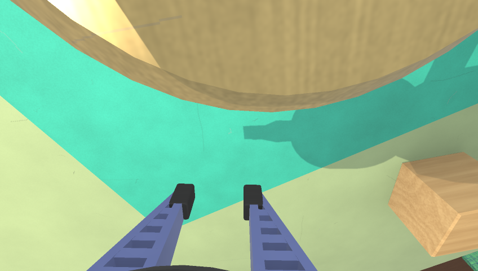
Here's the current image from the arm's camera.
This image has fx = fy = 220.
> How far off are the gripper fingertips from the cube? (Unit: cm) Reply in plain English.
The distance from the fingertips to the cube is 18.1 cm.
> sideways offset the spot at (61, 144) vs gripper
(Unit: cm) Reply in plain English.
I need to move sideways to line up with the spot at (61, 144), and the move is 11.7 cm to the left.
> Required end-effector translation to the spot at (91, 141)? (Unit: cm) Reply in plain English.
The arm brings its fingertips to the spot at (91, 141) by translating the gripper 9.7 cm to the left, 0.1 cm up and 5.5 cm forward.
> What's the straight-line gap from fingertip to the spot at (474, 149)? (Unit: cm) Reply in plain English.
The spot at (474, 149) lies roughly 25.3 cm from the fingertips.
